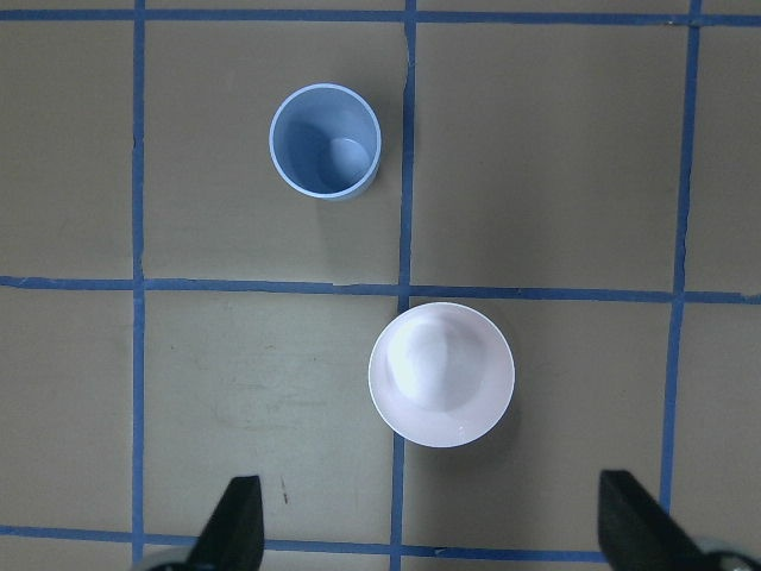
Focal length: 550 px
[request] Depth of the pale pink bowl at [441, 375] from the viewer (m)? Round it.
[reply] 0.48 meters
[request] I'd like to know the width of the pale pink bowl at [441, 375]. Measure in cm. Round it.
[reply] 12 centimeters
